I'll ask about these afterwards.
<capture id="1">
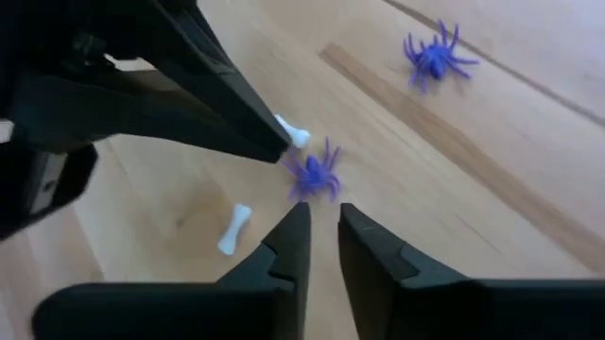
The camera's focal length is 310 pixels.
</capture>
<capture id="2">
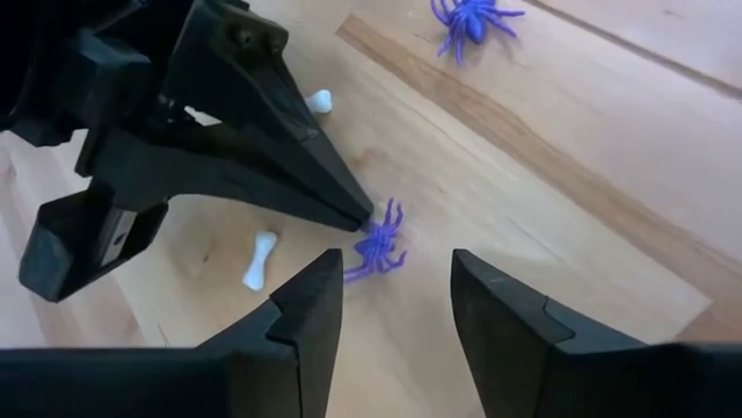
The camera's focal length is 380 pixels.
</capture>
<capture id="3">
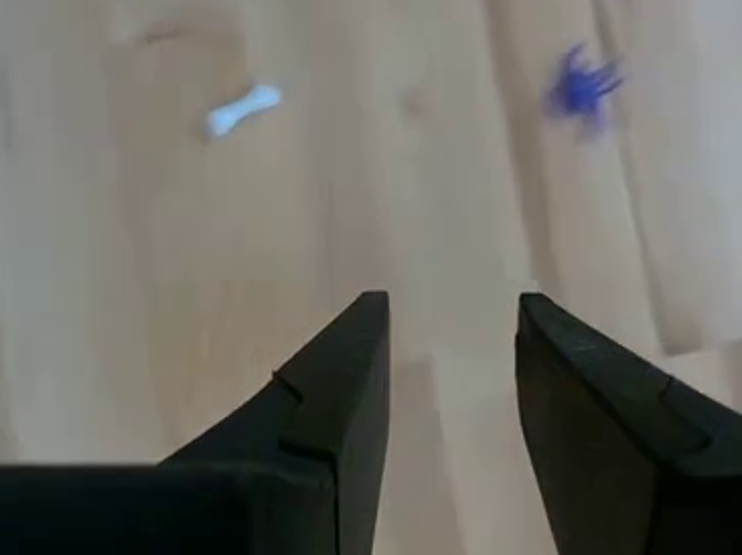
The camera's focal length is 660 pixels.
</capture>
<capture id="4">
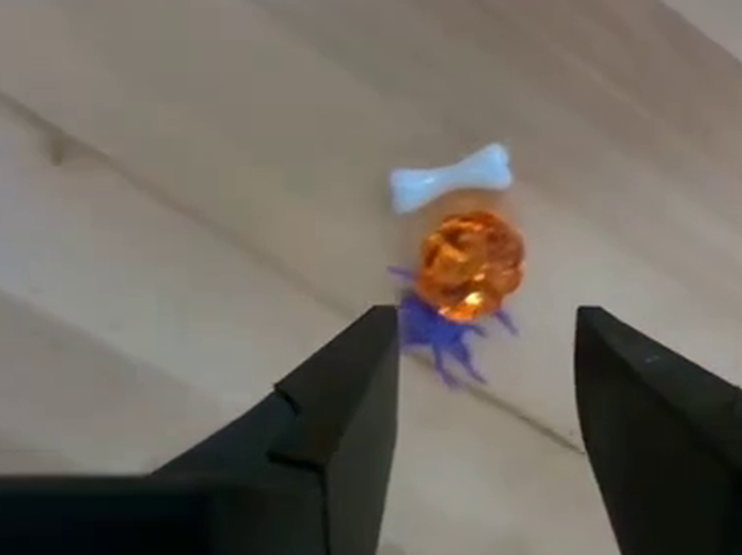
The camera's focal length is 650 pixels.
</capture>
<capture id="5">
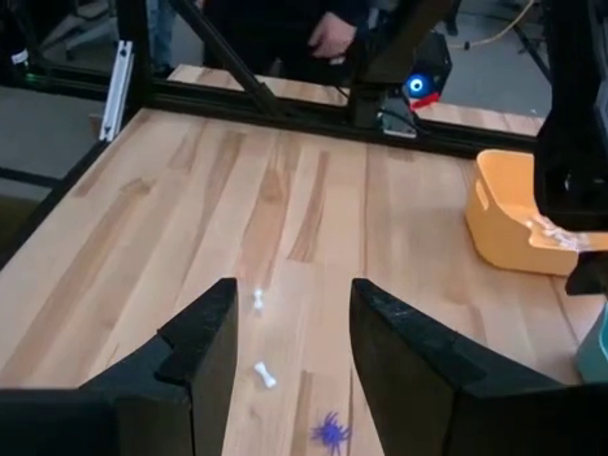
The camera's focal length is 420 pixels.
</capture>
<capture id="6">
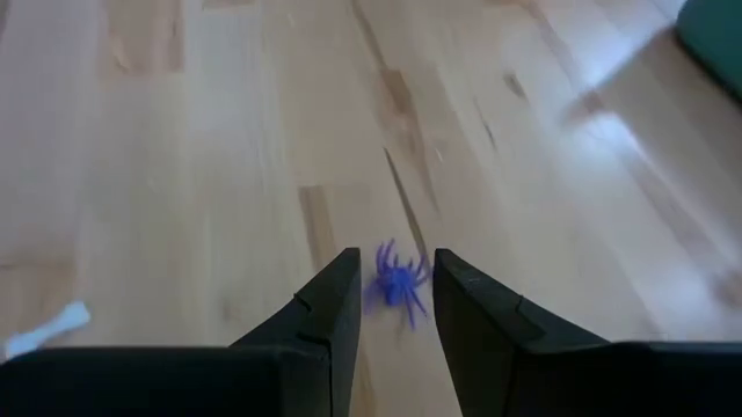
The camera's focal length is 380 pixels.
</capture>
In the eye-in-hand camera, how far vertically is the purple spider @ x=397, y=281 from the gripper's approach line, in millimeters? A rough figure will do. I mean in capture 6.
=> 25 down
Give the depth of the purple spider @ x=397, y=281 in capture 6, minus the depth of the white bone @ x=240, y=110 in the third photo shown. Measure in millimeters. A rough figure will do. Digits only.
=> -70
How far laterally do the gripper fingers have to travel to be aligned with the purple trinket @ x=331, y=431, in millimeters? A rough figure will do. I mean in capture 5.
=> 44 to the right
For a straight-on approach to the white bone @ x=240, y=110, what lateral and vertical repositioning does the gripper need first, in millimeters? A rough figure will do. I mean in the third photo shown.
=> 66 to the left, then 13 up
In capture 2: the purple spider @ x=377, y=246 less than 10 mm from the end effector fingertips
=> nope
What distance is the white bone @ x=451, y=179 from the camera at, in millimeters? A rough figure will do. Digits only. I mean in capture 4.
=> 132
